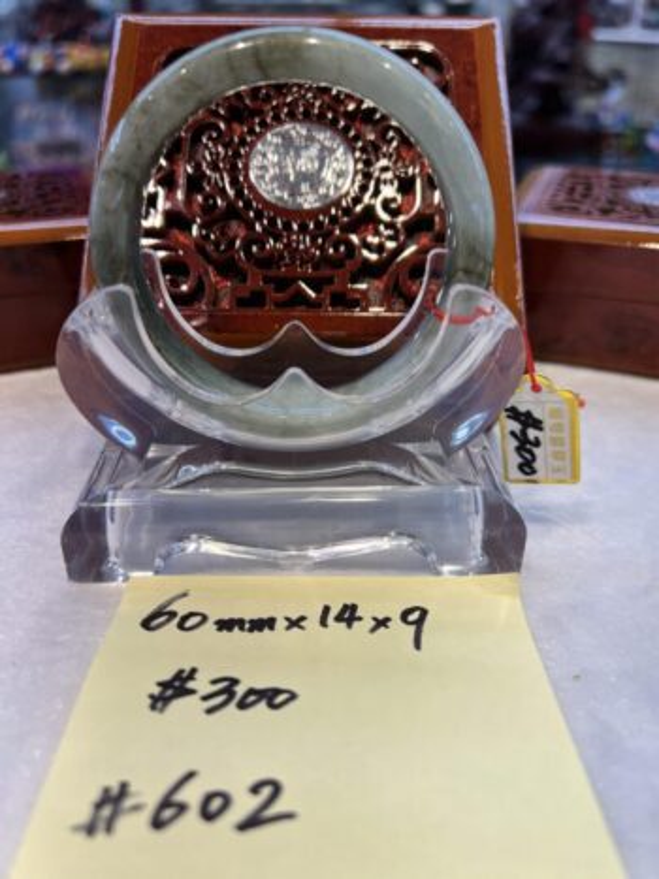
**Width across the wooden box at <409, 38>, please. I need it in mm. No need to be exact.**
I'd say 94 millimetres.

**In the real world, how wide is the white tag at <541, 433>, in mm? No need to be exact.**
Approximately 15 millimetres.

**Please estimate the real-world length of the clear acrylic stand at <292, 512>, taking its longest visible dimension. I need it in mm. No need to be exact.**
82 millimetres or so.

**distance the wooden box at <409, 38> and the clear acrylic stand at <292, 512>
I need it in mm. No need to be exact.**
That's roughly 138 millimetres.

